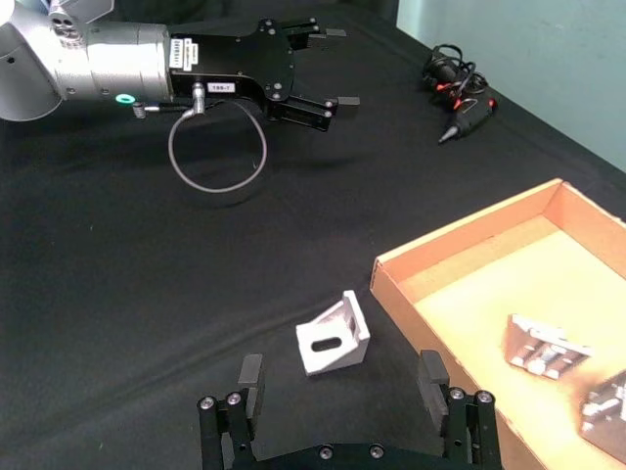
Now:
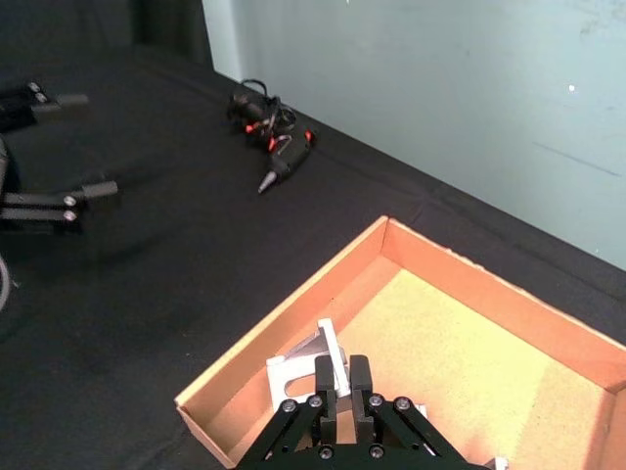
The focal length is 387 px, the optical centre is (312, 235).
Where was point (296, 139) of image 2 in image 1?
[480, 104]
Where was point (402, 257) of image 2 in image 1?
[564, 219]
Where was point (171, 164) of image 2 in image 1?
[366, 106]
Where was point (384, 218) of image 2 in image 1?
[558, 180]
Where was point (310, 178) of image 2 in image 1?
[485, 140]
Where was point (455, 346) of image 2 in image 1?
[598, 301]
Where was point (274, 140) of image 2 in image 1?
[460, 101]
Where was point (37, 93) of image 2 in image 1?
[314, 24]
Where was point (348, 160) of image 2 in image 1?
[524, 131]
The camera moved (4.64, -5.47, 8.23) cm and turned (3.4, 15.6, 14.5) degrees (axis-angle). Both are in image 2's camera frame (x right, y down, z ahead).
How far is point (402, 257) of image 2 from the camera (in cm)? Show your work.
In image 1: (564, 219)
Lens distortion: small
Corrected for the turn = (564, 219) rotated by (-3.4, -15.6, -14.5) degrees = (427, 200)
Shift in y = 200 − 257 = -57 px
Pixels from centre = 200 − 235 = -35 px
Depth = (focal length × move down − pixels from centre × move ahead) ÷ shift = (387 × (-5.47) − (-35) × 8.23) ÷ (-57) = (-2116.89 − (-288.05)) ÷ (-57) = -1828.84 ÷ (-57) = 32.1 cm
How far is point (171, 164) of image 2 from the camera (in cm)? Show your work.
In image 1: (366, 106)
Lens distortion: small
Corrected for the turn = (366, 106) rotated by (-3.4, -15.6, -14.5) degrees = (230, 134)
Shift in x = 230 − 171 = 59 px
Pixels from centre = 230 − 312 = -82 px
Depth = (focal length × move right − pixels from centre × move ahead) ÷ shift = (387 × 4.64 − (-82) × 8.23) ÷ 59 = (1795.68 − (-674.86)) ÷ 59 = 2470.54 ÷ 59 = 41.9 cm
